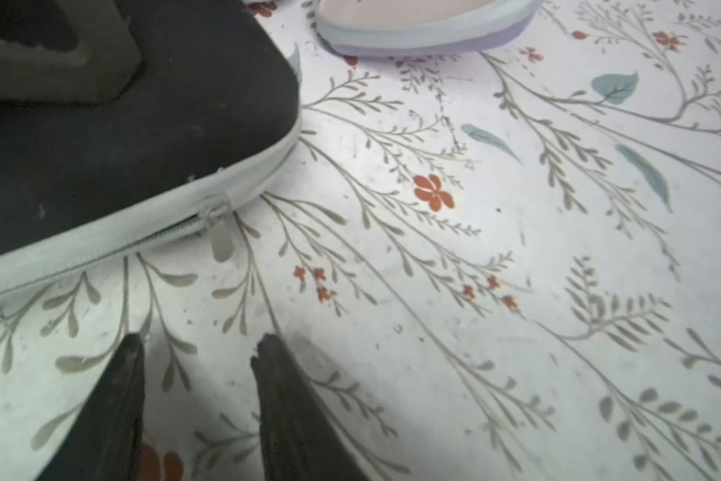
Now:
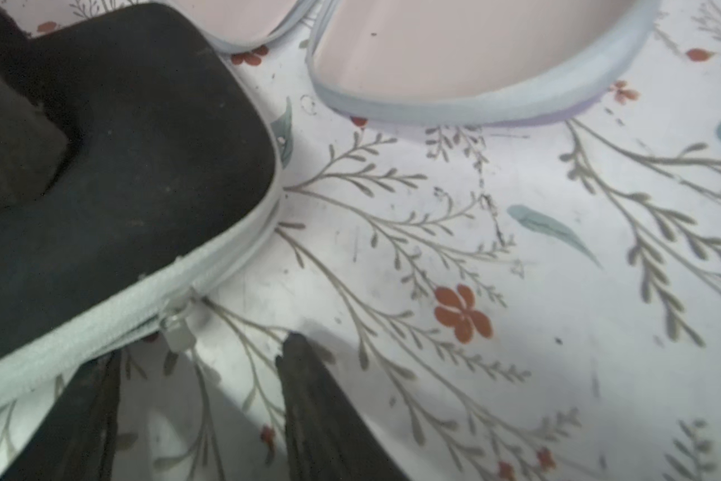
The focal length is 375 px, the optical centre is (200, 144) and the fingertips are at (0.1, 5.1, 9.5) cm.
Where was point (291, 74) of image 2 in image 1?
[297, 26]
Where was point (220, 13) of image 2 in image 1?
out of view
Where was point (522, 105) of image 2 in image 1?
[477, 25]
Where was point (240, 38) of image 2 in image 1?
out of view
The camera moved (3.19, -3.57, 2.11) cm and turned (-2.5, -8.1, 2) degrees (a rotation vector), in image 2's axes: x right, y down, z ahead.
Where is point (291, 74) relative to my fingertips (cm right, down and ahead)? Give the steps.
In image 1: (297, 26)
Lens distortion: small
Corrected for the turn = (297, 26) rotated by (2.5, 8.1, -2) degrees = (353, -3)
Disparity in y = -3 - 74 = -77 px
Pixels from centre = -3 - 144 = -147 px
Depth = (focal length * move down - pixels from centre * move ahead) / disparity = (375 * (-3.57) - (-147) * 2.11) / (-77) = (-1338.75 - (-310.17)) / (-77) = -1028.58 / (-77) = 13.4 cm
Right of the camera: about 3.3 cm
Down from the camera: about -2.3 cm
Offset = (right, down, depth) - fingertips = (3.3, -2.3, 13.4) - (0.1, 5.1, 9.5) = (3.2, -7.4, 3.9) cm
Between the fingers? no
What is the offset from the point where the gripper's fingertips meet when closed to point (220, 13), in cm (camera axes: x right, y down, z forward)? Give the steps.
In image 1: out of view, so can't triangulate
Estimated depth: about 15.0 cm
Right of the camera: about 0.8 cm
Down from the camera: about -4.9 cm
Offset = (right, down, depth) - fingertips = (0.8, -4.9, 15.0) - (0.1, 5.1, 9.5) = (0.7, -10.0, 5.5) cm
Between the fingers? no
